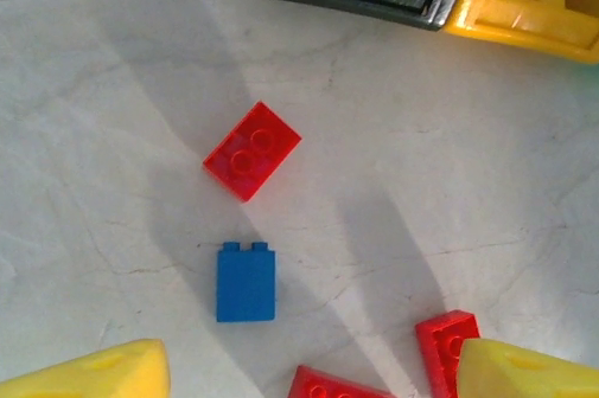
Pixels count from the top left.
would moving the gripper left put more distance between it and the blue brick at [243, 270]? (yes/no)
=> No.
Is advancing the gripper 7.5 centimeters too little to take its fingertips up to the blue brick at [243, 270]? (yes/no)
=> Yes.
